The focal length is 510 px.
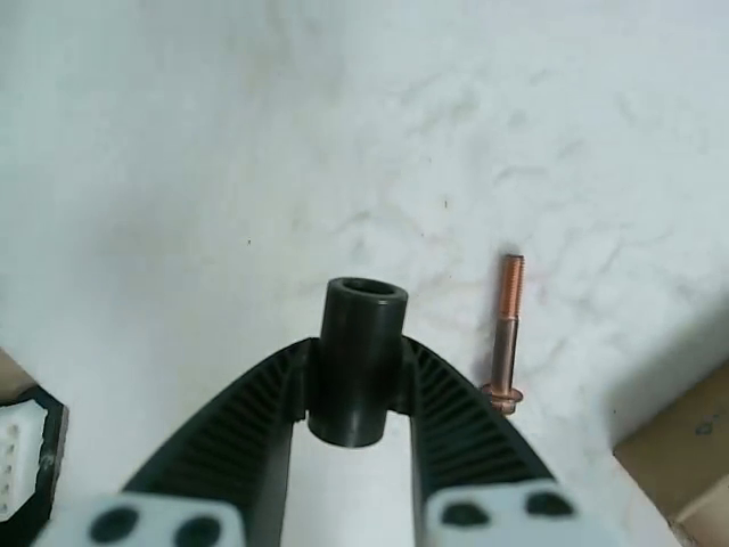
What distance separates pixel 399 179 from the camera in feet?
0.735

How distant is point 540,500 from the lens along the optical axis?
0.077 m

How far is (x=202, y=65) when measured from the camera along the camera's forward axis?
0.215 metres

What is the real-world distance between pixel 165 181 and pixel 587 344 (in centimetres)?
20.5

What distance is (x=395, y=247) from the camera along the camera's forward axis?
23.1cm

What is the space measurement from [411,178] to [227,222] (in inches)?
3.33

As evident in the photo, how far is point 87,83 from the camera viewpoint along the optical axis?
21.8 centimetres

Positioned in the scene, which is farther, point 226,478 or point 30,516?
point 30,516

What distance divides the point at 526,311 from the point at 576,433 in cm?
6.8

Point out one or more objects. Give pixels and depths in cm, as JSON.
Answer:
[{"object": "copper bolt", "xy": [508, 331], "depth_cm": 23.2}, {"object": "black sleeve", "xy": [365, 319], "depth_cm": 12.0}, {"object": "box", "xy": [684, 457], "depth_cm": 22.5}]

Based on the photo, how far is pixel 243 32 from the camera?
21.1 centimetres

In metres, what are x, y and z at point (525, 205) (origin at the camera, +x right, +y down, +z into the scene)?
(0.066, -0.030, 0.225)

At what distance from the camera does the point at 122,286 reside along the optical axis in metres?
0.238

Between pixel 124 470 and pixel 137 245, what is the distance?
0.382 feet

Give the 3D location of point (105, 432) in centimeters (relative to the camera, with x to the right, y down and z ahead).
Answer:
(-13.4, 7.9, 25.6)

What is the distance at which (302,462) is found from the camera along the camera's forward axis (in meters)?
0.258

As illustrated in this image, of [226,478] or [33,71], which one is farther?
[33,71]
